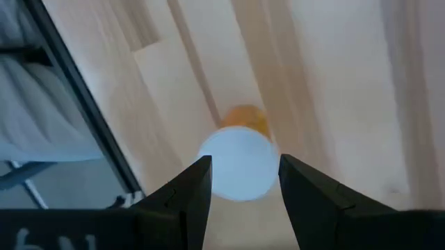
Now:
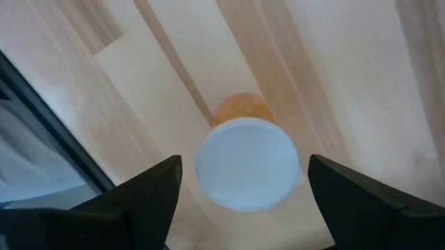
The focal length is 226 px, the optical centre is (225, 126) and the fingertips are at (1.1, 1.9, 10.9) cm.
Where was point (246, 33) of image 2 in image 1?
[259, 55]
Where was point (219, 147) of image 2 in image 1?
[217, 146]
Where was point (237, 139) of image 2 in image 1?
[233, 142]
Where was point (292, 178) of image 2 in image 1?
[270, 183]
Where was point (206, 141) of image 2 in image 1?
[209, 140]
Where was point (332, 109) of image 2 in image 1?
[322, 131]
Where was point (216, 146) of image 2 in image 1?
[215, 145]
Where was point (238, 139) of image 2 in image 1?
[233, 143]
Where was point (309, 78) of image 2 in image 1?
[306, 100]
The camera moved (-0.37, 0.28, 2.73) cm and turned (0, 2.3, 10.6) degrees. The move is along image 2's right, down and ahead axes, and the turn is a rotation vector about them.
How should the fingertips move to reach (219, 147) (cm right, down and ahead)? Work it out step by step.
Same point in image 1: (217, 146)
Lens distortion: small
With the camera's turn undone = (217, 146) rotated by (0, -2.3, -10.6) degrees = (212, 148)
Disparity in x = 212 - 219 = -7 px, too small to triangulate
Depth ~ 9.6 cm
Right of the camera = (x - centre x) * depth / focal length = (219 - 225) * 9.6 / 226 = -0.3 cm
Down from the camera = (y - centre y) * depth / focal length = (147 - 126) * 9.6 / 226 = 0.9 cm
Offset = (right, down, depth) - fingertips = (-0.3, 0.9, 9.6) - (1.1, 1.9, 10.9) = (-1.4, -1.0, -1.3) cm
Between the fingers? maybe
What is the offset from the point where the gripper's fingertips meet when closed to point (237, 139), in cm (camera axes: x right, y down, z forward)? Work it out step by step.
Same point in image 1: (233, 142)
Lens distortion: small
With the camera's turn undone = (233, 142) rotated by (0, -2.3, -10.6) degrees = (227, 141)
Disparity in x = 227 - 237 = -10 px
Pixels from centre = 227 - 225 = 2 px
Depth = (focal length * move right - pixels from centre * move ahead) / disparity = (226 * (-0.37) - 2 * 2.73) / (-10) = (-83.62 - 5.46) / (-10) = -89.08 / (-10) = 8.9 cm
Right of the camera = (x - centre x) * depth / focal length = (237 - 225) * 8.9 / 226 = 0.5 cm
Down from the camera = (y - centre y) * depth / focal length = (139 - 126) * 8.9 / 226 = 0.5 cm
Offset = (right, down, depth) - fingertips = (0.5, 0.5, 8.9) - (1.1, 1.9, 10.9) = (-0.6, -1.4, -2.0) cm
Between the fingers? no
